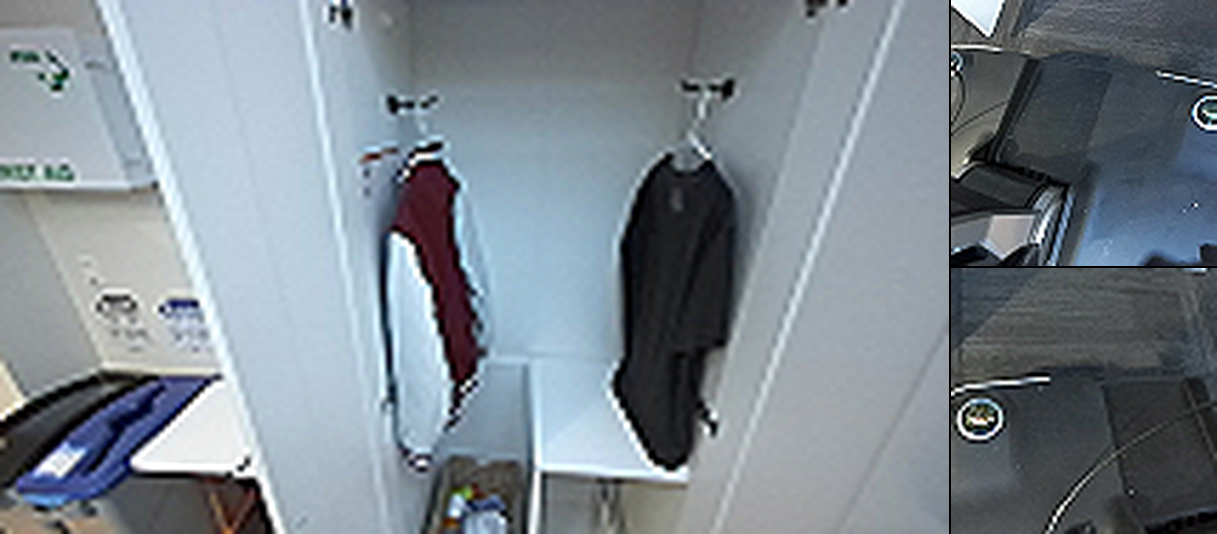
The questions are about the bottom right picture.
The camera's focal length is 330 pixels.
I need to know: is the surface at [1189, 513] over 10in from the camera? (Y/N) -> Y
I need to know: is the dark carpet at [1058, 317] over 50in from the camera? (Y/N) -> N
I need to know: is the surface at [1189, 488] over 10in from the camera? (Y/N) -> Y
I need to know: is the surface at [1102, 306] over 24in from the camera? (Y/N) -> Y
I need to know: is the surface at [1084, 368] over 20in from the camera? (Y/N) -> Y
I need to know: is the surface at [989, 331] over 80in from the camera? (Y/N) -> N
